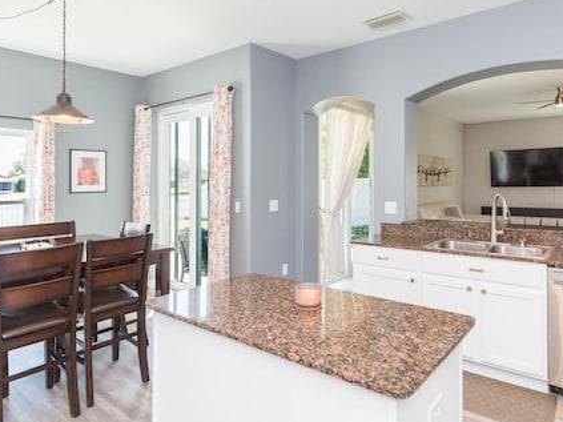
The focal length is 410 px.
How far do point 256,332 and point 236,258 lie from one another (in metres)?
2.87

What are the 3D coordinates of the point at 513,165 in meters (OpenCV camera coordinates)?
(4.37, -0.86, 7.44)

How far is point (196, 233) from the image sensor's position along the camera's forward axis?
4.82 meters

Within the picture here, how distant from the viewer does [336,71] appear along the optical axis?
4012 mm

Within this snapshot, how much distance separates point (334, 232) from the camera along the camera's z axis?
497 cm

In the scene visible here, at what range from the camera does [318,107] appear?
4291 millimetres

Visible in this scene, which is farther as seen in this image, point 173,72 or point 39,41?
point 173,72

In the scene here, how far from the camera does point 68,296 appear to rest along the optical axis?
92.7 inches

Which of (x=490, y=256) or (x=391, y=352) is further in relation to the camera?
(x=490, y=256)

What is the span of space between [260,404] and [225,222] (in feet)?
9.34

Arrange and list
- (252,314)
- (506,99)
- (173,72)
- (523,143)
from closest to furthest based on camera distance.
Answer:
1. (252,314)
2. (173,72)
3. (506,99)
4. (523,143)

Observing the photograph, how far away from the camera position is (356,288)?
337 cm

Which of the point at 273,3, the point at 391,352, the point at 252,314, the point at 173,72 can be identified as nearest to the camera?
the point at 391,352

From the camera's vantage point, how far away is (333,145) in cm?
498

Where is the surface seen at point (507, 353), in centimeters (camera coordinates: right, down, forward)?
(149, 93, 264)

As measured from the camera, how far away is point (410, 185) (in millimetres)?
3696

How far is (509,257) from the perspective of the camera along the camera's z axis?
2.58 meters

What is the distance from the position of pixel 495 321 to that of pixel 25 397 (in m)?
3.04

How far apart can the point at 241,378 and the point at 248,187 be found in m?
2.75

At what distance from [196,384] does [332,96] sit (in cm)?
319

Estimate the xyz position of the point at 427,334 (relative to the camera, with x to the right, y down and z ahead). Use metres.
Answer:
(0.46, 0.39, 1.28)

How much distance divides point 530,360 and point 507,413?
0.39 meters

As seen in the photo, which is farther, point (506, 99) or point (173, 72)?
point (506, 99)
